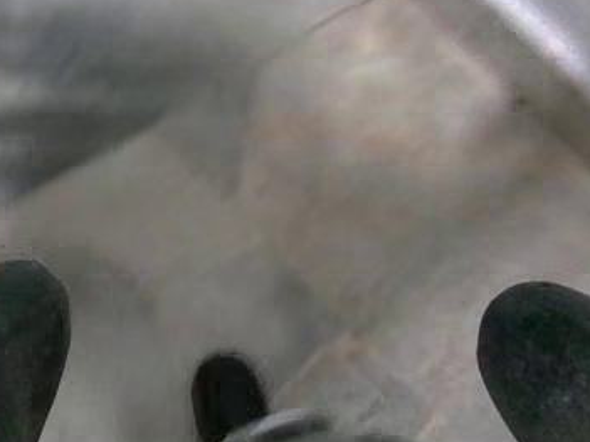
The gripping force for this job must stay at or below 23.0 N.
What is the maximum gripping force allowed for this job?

The maximum gripping force allowed is 23.0 N.

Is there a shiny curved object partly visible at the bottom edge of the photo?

Yes, part of a shiny curved object shows at the bottom edge.

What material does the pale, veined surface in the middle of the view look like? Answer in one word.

Marble

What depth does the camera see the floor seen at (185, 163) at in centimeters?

67.6 centimetres

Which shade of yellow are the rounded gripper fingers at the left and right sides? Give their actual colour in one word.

Black

